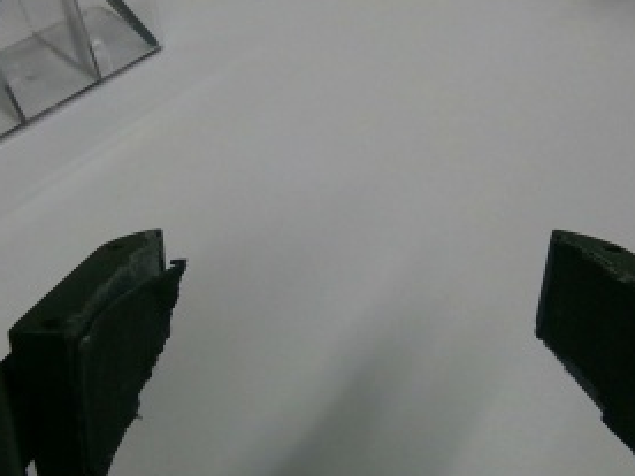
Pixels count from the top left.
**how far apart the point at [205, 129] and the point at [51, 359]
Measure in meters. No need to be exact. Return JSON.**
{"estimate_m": 0.18}

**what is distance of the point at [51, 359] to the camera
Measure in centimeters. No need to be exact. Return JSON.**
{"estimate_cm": 6}

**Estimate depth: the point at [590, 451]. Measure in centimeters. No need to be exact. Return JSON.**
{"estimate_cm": 17}

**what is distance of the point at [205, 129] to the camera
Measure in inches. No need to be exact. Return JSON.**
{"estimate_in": 9}

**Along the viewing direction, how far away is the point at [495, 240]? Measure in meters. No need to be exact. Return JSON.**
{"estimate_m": 0.21}

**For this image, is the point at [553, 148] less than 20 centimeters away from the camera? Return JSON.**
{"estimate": false}

